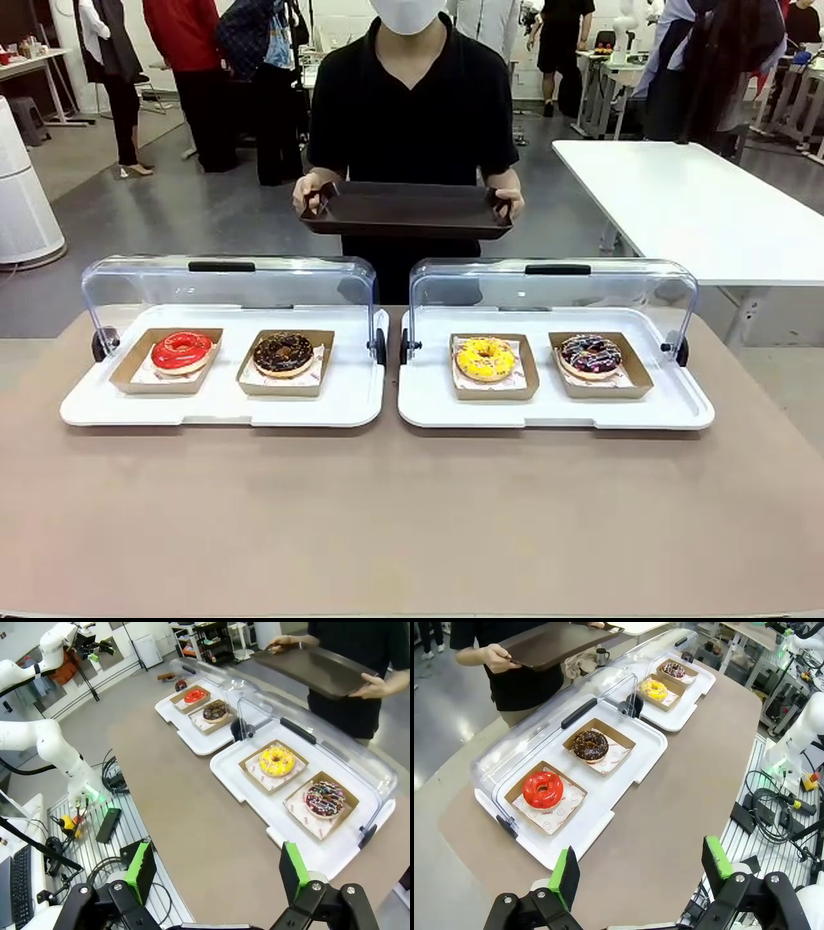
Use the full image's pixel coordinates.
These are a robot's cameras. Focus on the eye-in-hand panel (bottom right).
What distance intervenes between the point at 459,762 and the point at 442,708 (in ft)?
2.650

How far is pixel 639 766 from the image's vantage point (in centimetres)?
59.0

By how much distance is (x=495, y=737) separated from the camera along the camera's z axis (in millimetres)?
1640

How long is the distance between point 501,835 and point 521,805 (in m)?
0.084

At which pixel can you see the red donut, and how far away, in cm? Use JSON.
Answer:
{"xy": [543, 789], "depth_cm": 50.1}

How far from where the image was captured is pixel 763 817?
0.718 metres

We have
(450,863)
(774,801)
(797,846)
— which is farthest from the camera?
(450,863)

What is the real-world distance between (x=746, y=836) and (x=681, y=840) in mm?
347

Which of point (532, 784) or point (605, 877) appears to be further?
point (532, 784)

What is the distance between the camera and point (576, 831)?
0.484m

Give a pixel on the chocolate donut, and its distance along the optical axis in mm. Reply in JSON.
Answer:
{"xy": [590, 744], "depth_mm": 578}

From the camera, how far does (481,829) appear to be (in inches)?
18.01

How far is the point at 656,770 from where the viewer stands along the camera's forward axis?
599mm

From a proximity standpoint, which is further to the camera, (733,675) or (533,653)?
(733,675)

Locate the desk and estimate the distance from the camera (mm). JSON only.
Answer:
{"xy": [669, 795], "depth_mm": 567}

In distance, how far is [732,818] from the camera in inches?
28.13

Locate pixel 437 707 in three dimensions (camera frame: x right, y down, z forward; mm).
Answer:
(-1796, -708, 1739)

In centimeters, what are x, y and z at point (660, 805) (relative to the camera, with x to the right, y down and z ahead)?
(10.1, 6.5, 55.0)

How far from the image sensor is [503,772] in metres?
0.336

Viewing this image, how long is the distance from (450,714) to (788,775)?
2.533 metres
